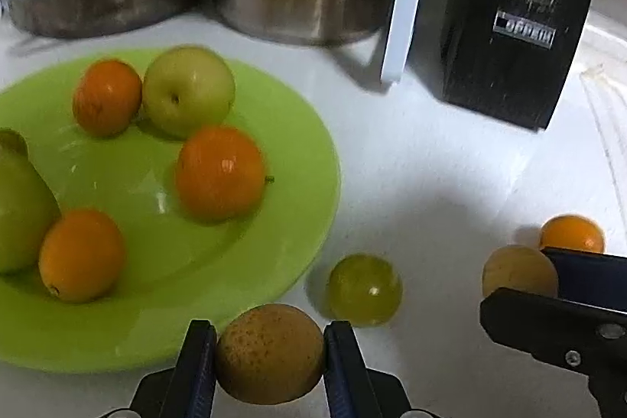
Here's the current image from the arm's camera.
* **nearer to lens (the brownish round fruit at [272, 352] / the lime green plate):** The brownish round fruit.
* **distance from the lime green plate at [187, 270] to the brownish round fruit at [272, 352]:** 3.6 inches.
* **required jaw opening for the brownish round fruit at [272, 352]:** 1.0 inches.
